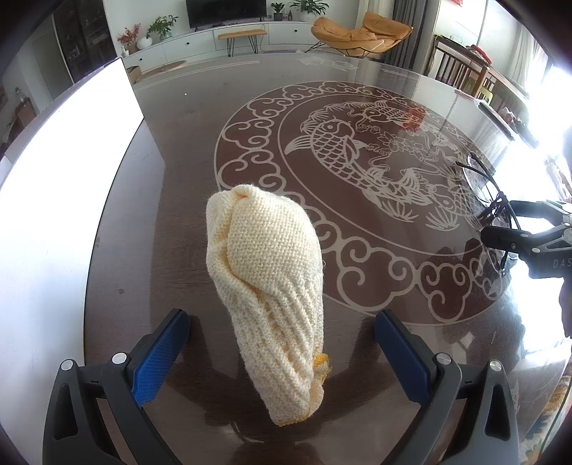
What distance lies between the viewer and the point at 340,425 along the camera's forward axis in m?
0.086

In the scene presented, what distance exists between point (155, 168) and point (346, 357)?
0.673ft

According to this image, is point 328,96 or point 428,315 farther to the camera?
point 328,96

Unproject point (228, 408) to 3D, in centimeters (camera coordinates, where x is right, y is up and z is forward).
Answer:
(-2.7, -8.4, 9.1)

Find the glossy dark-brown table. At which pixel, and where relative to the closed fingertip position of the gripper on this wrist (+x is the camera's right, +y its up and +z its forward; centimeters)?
[179,200], offset (-7.4, 7.0, 1.7)

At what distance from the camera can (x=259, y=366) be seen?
0.229 ft

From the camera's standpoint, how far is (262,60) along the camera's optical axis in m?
0.295

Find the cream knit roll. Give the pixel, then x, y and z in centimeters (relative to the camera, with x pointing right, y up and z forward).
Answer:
(268, 286), at (-0.4, -1.2, 7.1)

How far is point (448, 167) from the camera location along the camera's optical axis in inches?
6.79

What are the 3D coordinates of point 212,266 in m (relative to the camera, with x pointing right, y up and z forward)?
(-0.023, -0.006, 0.073)

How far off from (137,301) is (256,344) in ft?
0.300

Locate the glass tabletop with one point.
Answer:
[186, 150]

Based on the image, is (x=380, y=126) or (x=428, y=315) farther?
(x=380, y=126)

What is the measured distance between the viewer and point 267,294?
0.073m

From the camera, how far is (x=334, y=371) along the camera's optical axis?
0.330ft

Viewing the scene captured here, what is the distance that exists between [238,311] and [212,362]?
5.1 centimetres

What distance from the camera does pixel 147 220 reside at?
14.1 centimetres

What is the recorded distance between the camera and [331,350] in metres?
0.105

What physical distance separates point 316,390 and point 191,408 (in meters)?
0.070

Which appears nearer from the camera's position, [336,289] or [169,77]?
[336,289]
